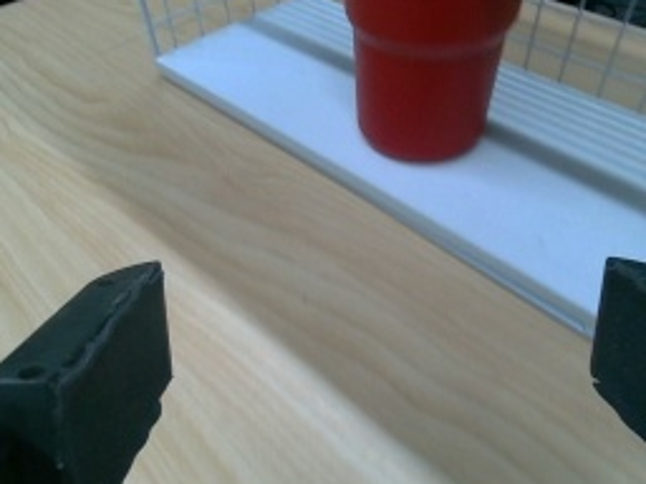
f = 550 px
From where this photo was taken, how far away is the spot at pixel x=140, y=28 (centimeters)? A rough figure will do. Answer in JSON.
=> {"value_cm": 45}
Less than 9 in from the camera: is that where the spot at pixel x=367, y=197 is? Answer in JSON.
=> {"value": false}
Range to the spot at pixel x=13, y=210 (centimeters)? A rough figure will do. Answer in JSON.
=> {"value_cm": 31}
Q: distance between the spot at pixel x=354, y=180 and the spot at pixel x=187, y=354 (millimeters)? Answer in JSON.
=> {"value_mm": 130}
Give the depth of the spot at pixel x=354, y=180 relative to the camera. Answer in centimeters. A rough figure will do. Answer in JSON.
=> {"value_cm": 30}
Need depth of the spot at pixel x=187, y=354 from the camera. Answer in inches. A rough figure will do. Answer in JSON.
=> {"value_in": 9}
